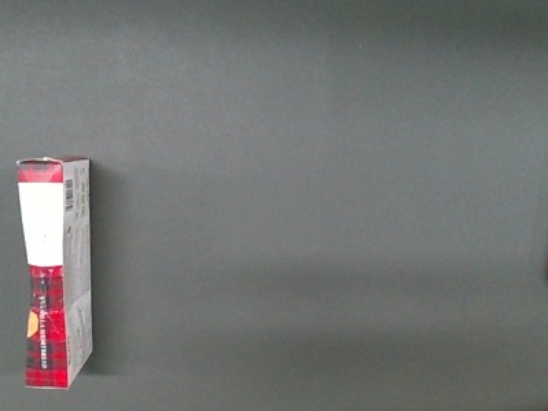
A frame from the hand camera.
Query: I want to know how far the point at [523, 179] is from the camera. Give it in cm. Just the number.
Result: 56.8
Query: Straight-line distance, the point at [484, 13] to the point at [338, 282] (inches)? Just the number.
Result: 11.5
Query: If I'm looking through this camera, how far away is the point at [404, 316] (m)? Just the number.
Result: 0.569
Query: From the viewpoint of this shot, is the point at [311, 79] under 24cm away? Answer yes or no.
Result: no
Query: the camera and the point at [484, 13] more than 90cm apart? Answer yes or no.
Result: no
